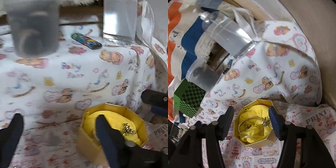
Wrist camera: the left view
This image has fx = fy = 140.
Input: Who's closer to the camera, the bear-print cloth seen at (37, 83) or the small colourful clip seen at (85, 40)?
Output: The bear-print cloth.
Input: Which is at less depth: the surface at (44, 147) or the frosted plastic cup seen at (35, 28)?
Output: The frosted plastic cup seen at (35, 28).
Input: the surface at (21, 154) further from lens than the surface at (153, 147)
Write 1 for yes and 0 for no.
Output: 0
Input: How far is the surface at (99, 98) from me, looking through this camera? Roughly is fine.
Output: 0.26 m.
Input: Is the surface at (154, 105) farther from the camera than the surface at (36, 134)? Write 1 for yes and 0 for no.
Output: 0
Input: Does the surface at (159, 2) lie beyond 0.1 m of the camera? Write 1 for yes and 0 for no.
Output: 1
